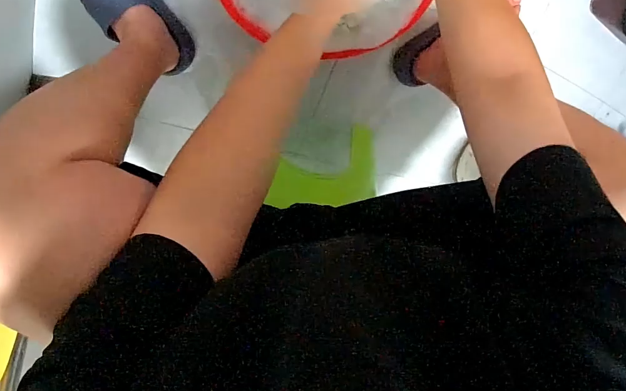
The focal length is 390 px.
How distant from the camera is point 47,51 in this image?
22.82 inches

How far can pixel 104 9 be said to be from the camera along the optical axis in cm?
50.5

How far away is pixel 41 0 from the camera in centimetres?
51.7

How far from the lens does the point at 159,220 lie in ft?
0.986

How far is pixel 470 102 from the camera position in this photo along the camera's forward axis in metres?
0.357

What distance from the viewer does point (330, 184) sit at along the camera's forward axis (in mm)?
737

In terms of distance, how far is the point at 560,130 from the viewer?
301mm

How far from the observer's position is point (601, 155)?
0.350 metres
